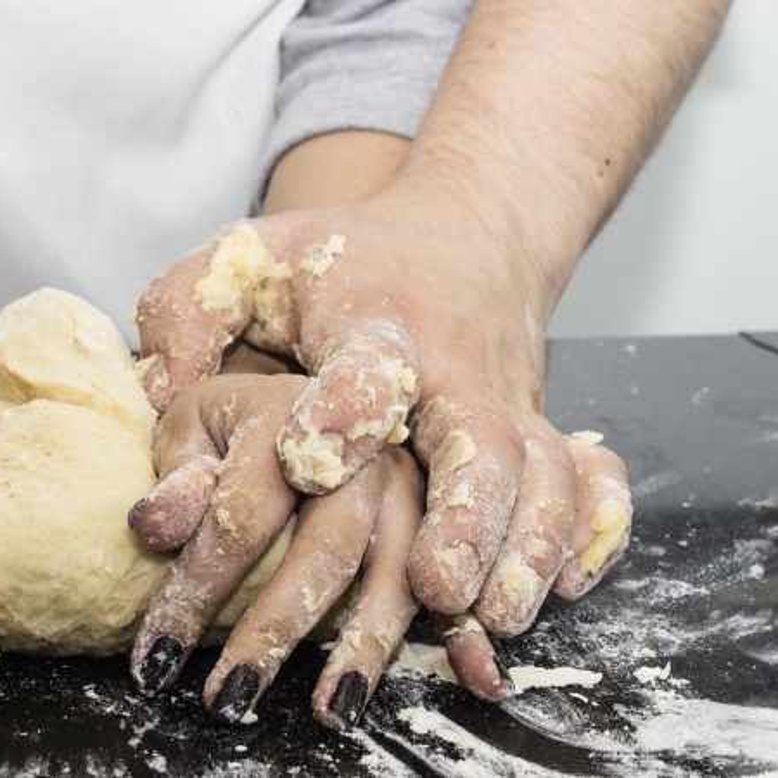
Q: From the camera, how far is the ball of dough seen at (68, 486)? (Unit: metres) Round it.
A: Looks like 0.82 m.
